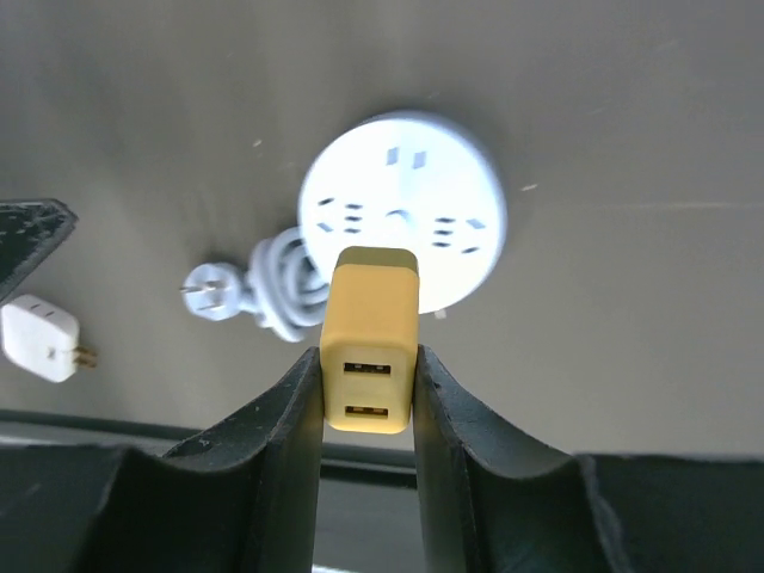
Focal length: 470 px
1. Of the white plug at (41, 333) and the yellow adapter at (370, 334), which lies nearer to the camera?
the yellow adapter
